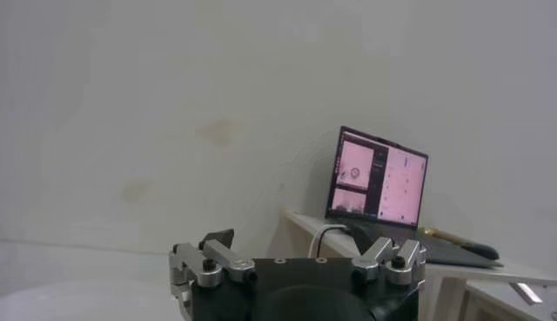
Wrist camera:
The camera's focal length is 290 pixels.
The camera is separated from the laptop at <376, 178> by 854mm.
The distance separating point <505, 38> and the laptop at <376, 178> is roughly 847mm.
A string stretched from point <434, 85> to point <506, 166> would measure 534mm.
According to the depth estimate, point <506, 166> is 1195mm from the camera.
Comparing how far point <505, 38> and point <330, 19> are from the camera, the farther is point <505, 38>.
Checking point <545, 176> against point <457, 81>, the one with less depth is point <457, 81>.
